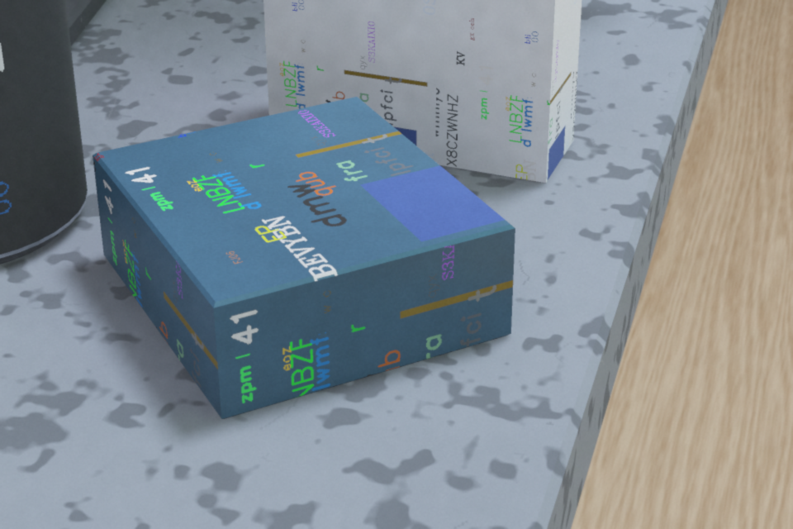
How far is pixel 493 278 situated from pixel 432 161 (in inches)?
1.48

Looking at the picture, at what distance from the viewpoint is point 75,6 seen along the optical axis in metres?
0.511

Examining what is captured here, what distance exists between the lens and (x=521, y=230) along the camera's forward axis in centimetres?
40.2

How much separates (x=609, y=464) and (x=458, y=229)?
1223mm

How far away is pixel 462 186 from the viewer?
0.360m

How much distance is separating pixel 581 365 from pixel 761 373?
1.366 m

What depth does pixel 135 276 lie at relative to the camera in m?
0.367

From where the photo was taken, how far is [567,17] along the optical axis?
411mm

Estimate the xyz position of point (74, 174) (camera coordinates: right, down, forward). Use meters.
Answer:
(-0.081, -0.022, 0.395)

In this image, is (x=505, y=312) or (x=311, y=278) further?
(x=505, y=312)

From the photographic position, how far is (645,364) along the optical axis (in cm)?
168.3

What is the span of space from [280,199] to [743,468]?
1245 millimetres

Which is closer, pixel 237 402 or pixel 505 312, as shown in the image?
pixel 237 402

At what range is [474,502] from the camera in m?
0.308

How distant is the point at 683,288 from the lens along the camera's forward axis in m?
1.817

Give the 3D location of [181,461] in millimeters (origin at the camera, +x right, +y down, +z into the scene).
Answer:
(-44, 40, 319)

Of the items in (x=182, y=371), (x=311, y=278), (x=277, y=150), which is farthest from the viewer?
(x=277, y=150)

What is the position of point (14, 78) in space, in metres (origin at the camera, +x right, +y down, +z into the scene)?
(-0.088, -0.043, 0.365)

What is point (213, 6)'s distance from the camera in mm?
537

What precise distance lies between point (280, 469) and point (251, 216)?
0.061 meters

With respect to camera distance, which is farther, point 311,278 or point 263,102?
point 263,102

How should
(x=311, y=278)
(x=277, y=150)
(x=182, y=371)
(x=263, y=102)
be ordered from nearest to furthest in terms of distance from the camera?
(x=311, y=278), (x=182, y=371), (x=277, y=150), (x=263, y=102)

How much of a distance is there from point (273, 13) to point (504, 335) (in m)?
0.123
